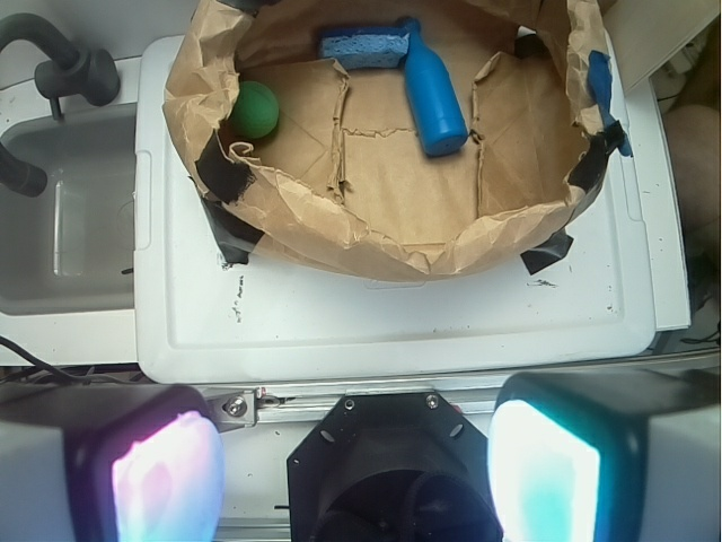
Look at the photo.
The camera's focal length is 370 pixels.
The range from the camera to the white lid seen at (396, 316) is 0.276 metres.
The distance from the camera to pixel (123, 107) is 0.323 metres.
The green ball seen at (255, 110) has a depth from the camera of 0.264 metres.
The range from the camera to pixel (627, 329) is 0.269 metres.
